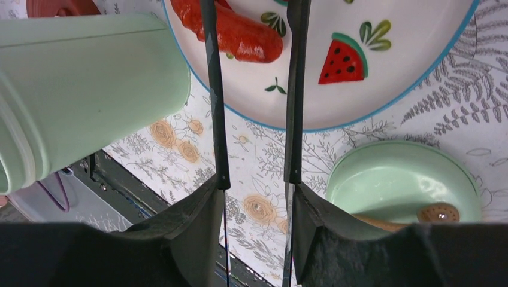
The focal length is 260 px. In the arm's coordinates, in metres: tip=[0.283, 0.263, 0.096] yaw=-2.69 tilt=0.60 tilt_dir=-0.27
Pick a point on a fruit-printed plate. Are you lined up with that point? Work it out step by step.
Fruit-printed plate: pixel (390, 89)
Going straight down, the gripper lands at: (304, 122)
Gap right in the picture ~ 0.059 m
Gap up in the picture ~ 0.039 m
Picture right, in the arm's axes = (cos(yaw), sin(yaw)) = (cos(-2.69), sin(-2.69)) = (-0.900, -0.436)
Picture up, in the arm's axes = (-sin(yaw), cos(yaw)) = (0.436, -0.900)
Move = gap right * picture right + gap up * picture up = 0.059 * (-0.900, -0.436) + 0.039 * (0.436, -0.900) = (-0.036, -0.061) m
Goal = tip + move = (0.283, 0.263) + (-0.036, -0.061) = (0.247, 0.202) m
Length of the move = sqrt((-0.036)**2 + (-0.061)**2) = 0.071 m
Lined up (within 0.02 m)? 0.071 >= 0.02, so no
